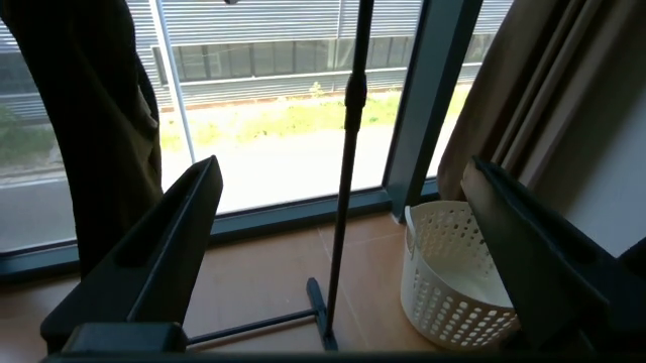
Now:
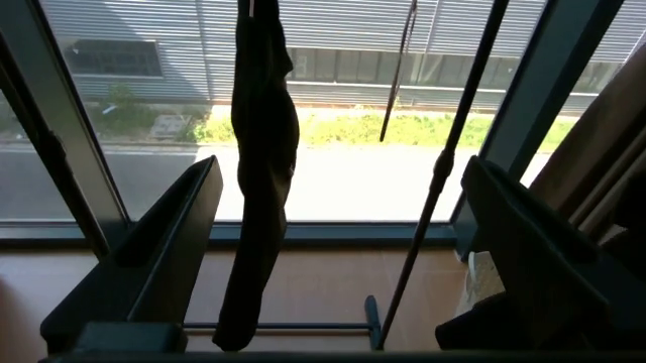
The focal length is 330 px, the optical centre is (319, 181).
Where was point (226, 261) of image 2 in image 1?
hidden
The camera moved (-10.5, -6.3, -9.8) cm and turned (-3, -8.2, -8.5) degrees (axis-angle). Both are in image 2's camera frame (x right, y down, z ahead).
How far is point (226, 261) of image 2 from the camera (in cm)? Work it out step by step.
In image 1: hidden, so can't triangulate
Depth ≈ 135.4 cm
